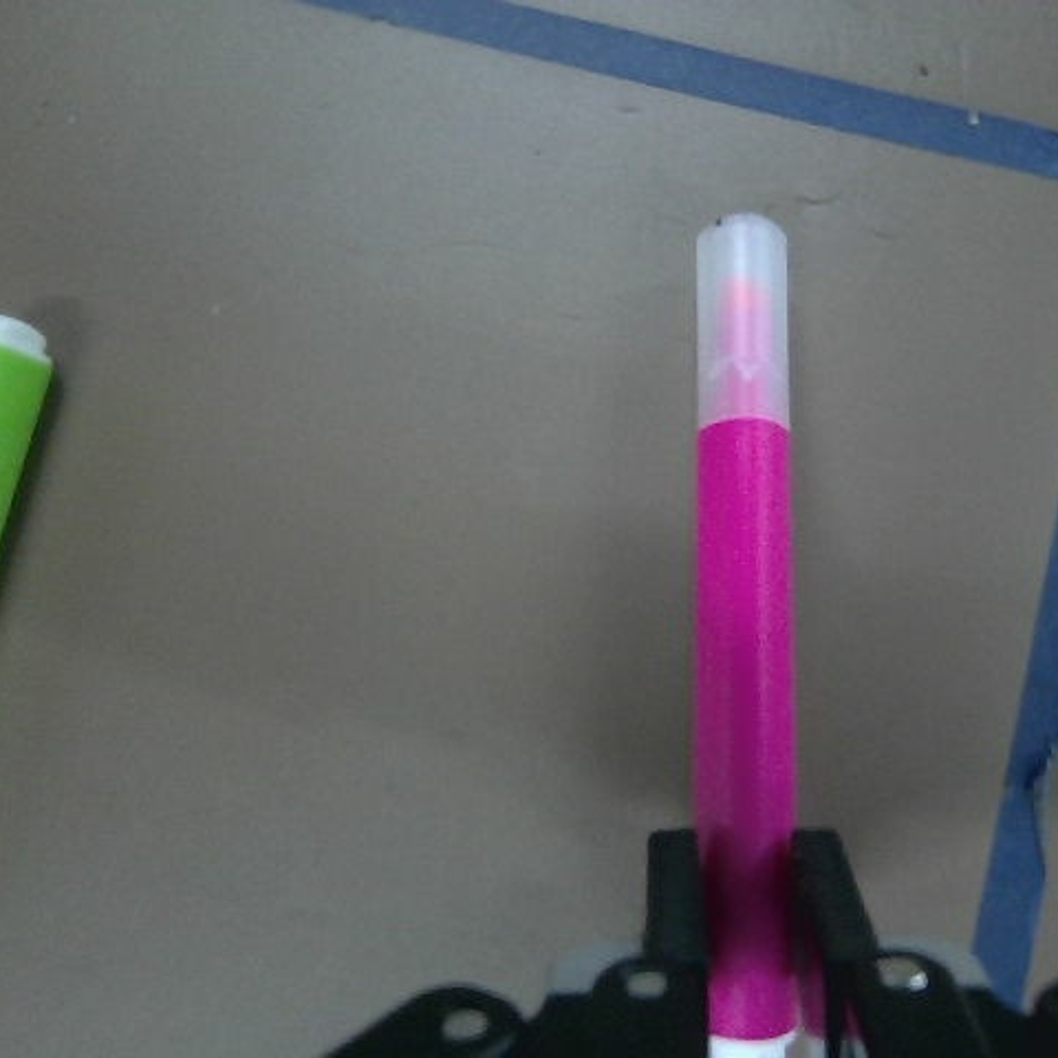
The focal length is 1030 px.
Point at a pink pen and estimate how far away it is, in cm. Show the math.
Position in the image: (743, 792)
Edge pixels: (698, 636), (793, 635)
Apparent size = √((793 − 698)² + (636 − 635)²) = 95 px
Actual size ≈ 1.5 cm
Depth = focal length × actual size / apparent size = 1030 × 1.5 / 95 = 16.3 cm
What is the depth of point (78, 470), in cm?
18.4
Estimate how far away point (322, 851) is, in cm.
17.3
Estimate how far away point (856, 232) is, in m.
0.189
